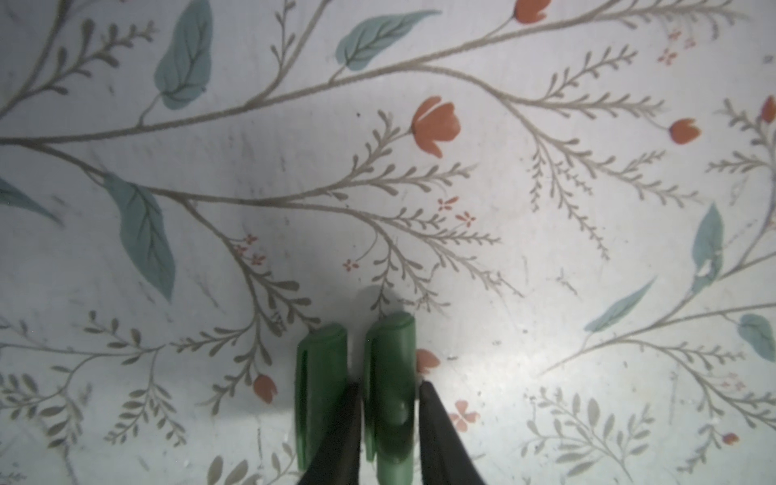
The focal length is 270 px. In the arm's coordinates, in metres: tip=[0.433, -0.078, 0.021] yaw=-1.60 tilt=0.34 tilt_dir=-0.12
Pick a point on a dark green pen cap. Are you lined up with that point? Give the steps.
Dark green pen cap: pixel (390, 361)
Spot straight below the gripper: (388, 396)
Gap right in the picture ≈ 0.001 m
Gap up in the picture ≈ 0.015 m
Picture right, in the arm's axes = (cos(yaw), sin(yaw)) = (cos(-1.60), sin(-1.60)) = (-0.029, -1.000)
Picture up, in the arm's axes = (-sin(yaw), cos(yaw)) = (1.000, -0.029)
Move = gap right × picture right + gap up × picture up = 0.001 × (-0.029, -1.000) + 0.015 × (1.000, -0.029) = (0.015, -0.001) m
New position = tip + move = (0.433, -0.078) + (0.015, -0.001) = (0.448, -0.079) m
Distance to move = √(0.015² + (-0.001)²) = 0.015 m
Lined up (within 0.02 m)? 0.015 < 0.02, so yes
